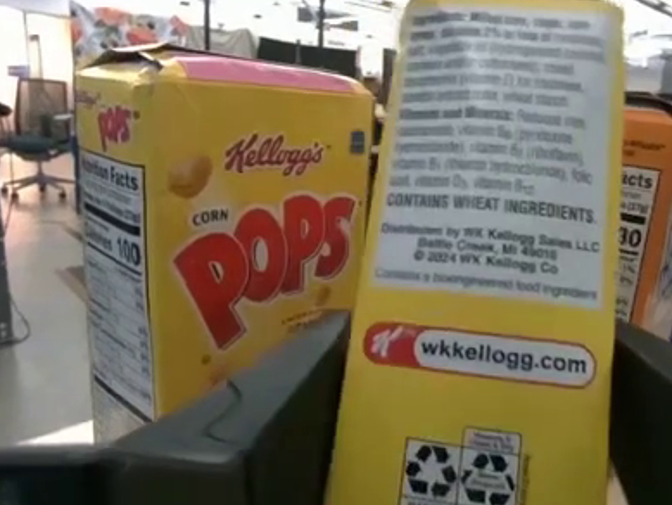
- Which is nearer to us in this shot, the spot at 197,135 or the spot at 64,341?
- The spot at 197,135.
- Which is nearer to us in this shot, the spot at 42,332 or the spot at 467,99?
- The spot at 467,99.
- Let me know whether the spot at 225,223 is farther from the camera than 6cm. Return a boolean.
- True
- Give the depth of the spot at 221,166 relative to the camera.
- 14.4cm.
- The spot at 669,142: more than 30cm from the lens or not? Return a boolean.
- False
